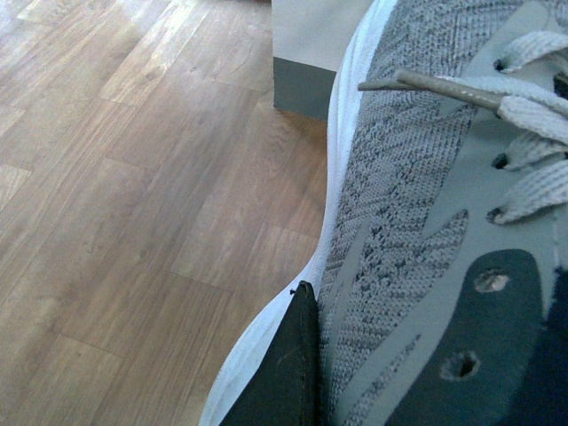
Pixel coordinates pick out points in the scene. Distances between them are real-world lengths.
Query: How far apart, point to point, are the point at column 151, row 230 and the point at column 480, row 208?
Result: 579mm
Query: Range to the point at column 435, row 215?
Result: 74mm
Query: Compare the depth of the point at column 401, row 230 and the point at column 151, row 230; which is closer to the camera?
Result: The point at column 401, row 230
